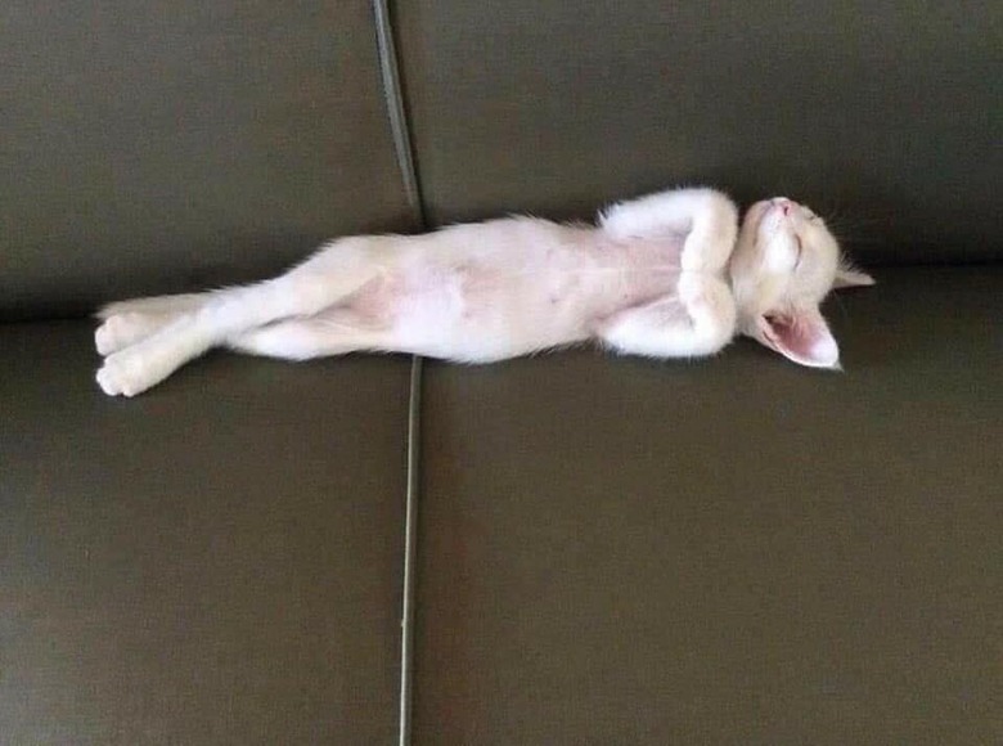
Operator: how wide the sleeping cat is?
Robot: ~59 millimetres
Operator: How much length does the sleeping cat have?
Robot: ~350 millimetres
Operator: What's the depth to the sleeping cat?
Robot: ~749 millimetres
